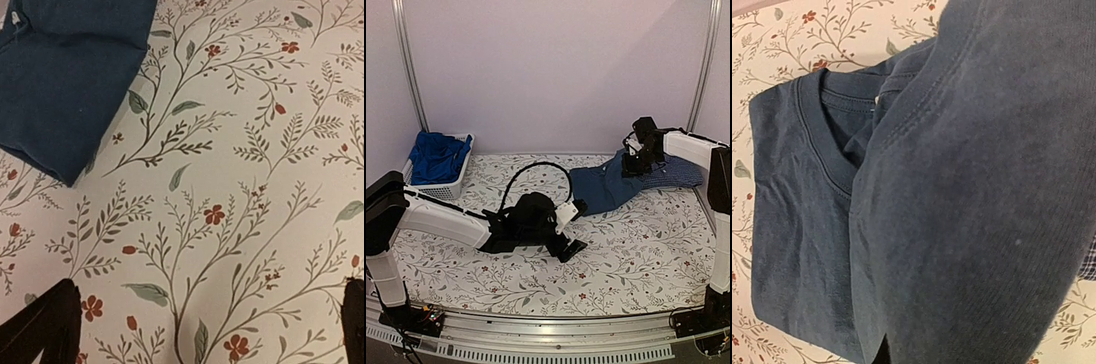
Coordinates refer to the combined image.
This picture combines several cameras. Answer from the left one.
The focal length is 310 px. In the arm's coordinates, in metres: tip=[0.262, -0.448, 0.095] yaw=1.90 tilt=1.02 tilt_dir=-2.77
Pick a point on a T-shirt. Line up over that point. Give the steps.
T-shirt: pixel (60, 66)
Going straight down, the gripper lands at: (221, 310)
Gap right in the picture ~ -0.151 m
Gap up in the picture ~ 0.202 m
Picture right, in the arm's axes = (cos(yaw), sin(yaw)) = (cos(1.90), sin(1.90)) = (-0.323, 0.946)
Picture up, in the arm's axes = (-sin(yaw), cos(yaw)) = (-0.946, -0.323)
Move = gap right * picture right + gap up * picture up = -0.151 * (-0.323, 0.946) + 0.202 * (-0.946, -0.323) = (-0.142, -0.208) m
New position = tip + move = (0.262, -0.448) + (-0.142, -0.208) = (0.120, -0.656) m
Distance to move = sqrt((-0.142)**2 + (-0.208)**2) = 0.252 m
Lined up to begin with (within 0.02 m)? 0.252 >= 0.02, so no
